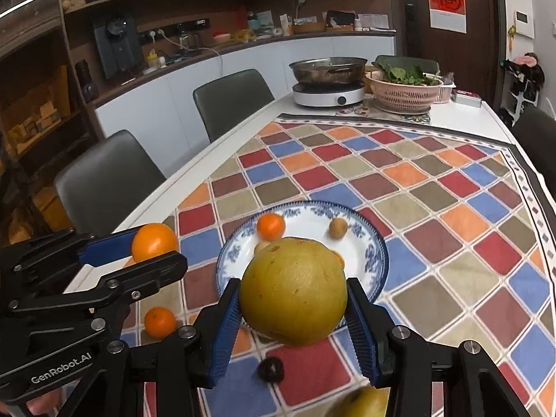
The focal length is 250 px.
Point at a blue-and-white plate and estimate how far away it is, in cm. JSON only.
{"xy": [363, 251], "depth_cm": 30.9}
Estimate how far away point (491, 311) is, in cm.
21.6
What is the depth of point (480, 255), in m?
0.28
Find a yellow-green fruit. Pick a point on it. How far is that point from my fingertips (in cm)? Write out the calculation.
Where the fingertips would meet: at (295, 286), depth ≈ 12.9 cm
Yellow-green fruit: at (292, 289), depth ≈ 9.4 cm
Ahead = object depth − fingertip depth = 9.4 − 12.9 = -3.5 cm
Right of the fingertips ≈ -0.1 cm
Down from the fingertips ≈ -0.8 cm
Distance = √(ahead² + right² + down²) = √((-3.5)² + (-0.1)² + (-0.8)²) = 3.6 cm
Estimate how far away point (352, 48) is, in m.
1.52
